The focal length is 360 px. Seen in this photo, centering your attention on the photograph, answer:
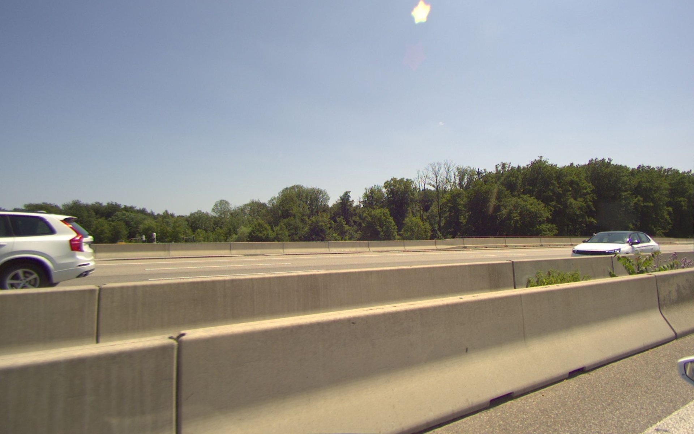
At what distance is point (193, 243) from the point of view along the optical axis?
875cm

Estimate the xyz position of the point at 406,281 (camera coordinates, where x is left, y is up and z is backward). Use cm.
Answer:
(-80, -85, -505)

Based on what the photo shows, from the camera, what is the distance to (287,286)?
4139mm

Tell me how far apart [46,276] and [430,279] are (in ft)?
25.1

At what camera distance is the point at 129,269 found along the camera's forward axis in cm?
798

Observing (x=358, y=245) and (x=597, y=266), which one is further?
(x=358, y=245)

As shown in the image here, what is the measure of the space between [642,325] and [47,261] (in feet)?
33.7

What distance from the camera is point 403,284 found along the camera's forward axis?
503 cm

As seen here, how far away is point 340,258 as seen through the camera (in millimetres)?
17585

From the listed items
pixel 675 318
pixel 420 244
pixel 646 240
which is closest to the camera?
pixel 675 318

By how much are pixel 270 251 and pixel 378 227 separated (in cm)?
5606

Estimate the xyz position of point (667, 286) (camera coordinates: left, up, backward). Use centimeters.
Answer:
(-467, -94, -522)

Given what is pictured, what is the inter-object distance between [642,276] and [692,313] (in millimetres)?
1295

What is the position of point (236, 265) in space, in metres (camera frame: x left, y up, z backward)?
(4.52, -1.74, -14.15)

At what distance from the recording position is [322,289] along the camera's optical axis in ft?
14.4

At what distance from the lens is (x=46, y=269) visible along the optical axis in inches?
286

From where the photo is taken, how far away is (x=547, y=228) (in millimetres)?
79669

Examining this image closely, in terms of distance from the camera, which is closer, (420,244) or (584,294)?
(584,294)

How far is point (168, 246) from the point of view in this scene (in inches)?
331

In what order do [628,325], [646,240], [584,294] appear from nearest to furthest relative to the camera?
[584,294], [628,325], [646,240]

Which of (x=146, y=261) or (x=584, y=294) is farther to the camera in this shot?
(x=146, y=261)

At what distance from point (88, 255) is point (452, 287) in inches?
295

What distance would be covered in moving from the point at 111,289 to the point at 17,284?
159 centimetres
